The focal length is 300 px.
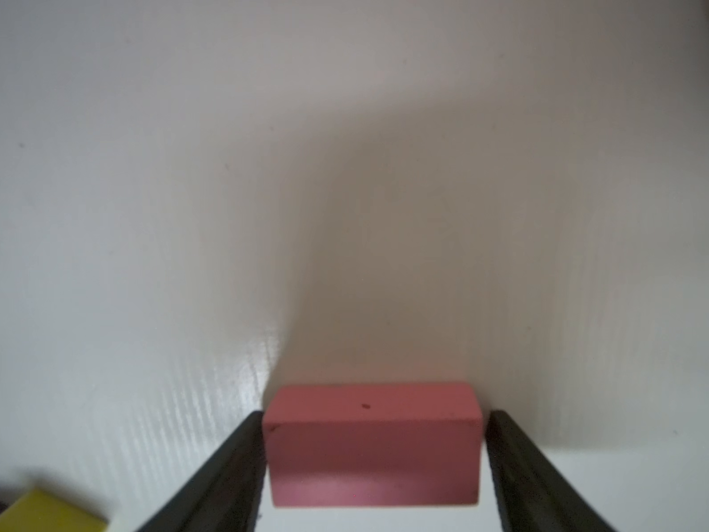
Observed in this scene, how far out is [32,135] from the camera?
86 mm

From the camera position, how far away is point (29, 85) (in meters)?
0.083

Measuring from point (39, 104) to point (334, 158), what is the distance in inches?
3.11

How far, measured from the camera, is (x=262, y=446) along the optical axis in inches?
3.77

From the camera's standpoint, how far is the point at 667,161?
0.251 ft

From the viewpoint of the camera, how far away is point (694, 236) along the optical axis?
0.266ft

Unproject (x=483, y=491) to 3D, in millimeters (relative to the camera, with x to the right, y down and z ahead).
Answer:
(45, 73, 102)

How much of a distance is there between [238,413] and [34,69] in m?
0.106

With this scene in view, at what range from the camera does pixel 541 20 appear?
72 mm

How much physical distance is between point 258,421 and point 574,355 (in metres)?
0.100

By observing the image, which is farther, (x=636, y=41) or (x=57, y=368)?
(x=57, y=368)

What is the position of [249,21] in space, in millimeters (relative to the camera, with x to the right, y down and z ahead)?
(-27, -58, 78)

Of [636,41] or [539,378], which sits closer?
[636,41]

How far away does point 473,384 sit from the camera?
95mm

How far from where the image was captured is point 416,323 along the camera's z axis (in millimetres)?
93

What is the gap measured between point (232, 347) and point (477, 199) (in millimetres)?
86

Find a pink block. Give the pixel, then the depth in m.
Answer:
[372, 444], 0.081 m
